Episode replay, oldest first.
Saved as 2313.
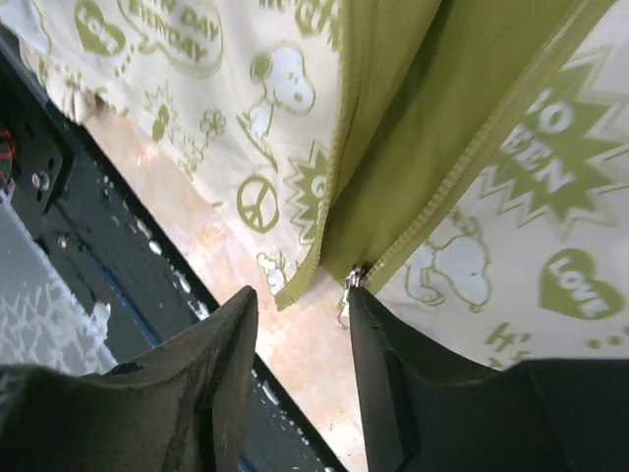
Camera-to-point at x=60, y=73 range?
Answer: 24.7cm, roughly.
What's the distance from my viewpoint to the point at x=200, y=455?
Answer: It's 6.9cm away.
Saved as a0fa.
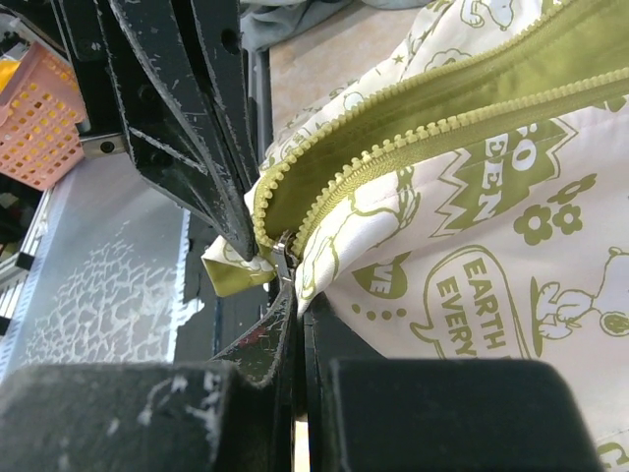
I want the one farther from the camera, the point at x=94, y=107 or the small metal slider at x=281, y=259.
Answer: the point at x=94, y=107
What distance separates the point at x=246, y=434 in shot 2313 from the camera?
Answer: Close to 26.0cm.
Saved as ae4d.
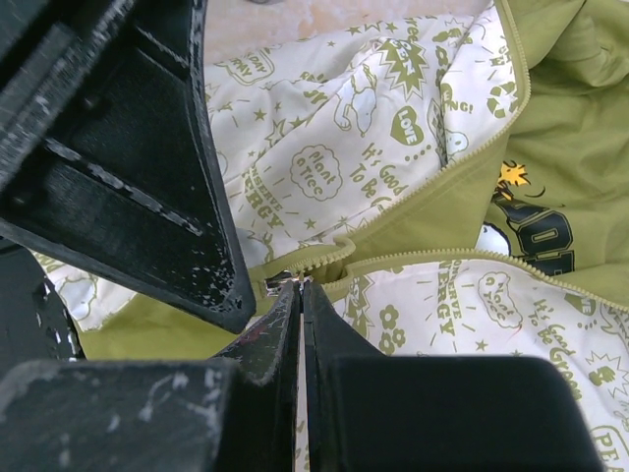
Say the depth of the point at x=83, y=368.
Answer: Close to 3.3cm.
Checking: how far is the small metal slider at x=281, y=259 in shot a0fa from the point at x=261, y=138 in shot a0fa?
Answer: 37.6cm
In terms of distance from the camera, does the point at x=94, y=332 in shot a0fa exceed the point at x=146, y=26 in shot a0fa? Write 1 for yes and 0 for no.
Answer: 1
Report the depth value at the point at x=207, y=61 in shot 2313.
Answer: 19.8cm from the camera.
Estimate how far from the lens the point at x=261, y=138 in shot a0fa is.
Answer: Depth: 48.4cm.
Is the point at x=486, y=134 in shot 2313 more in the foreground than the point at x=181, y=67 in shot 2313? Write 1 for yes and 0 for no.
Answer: 1
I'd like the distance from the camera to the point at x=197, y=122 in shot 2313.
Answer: 21.1cm.
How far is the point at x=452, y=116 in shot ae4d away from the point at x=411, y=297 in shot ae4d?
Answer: About 14.7cm, straight-line.
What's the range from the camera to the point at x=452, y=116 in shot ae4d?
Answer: It's roughly 30.5cm from the lens.
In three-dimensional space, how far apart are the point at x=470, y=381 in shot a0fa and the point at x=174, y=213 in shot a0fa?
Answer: It comes to 51.0cm.
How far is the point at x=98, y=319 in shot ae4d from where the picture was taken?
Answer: I'd say 27.4cm.
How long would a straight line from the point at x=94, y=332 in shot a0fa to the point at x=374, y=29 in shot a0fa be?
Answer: Straight line: 50.4cm.
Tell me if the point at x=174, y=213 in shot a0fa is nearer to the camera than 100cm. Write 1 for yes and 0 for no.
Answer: 1
